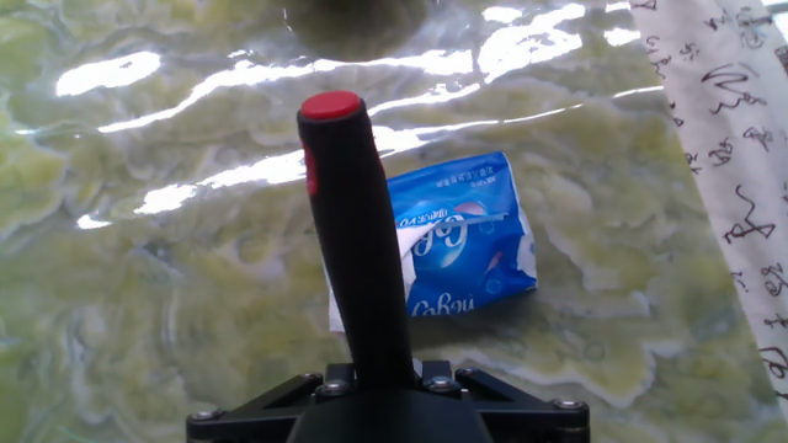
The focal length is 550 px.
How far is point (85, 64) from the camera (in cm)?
53.9
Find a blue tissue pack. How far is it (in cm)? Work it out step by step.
Location: (469, 262)
Edge pixels: (448, 163), (476, 306)
Span in the image = √((476 − 448)² + (306 − 163)²) = 146 px
Real span ≈ 10.4 cm
Distance from the camera = focal length × real span ÷ span in the image = 550 × 10.4 ÷ 146 = 39.2 cm
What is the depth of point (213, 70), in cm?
51.1
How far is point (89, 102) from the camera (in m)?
0.523
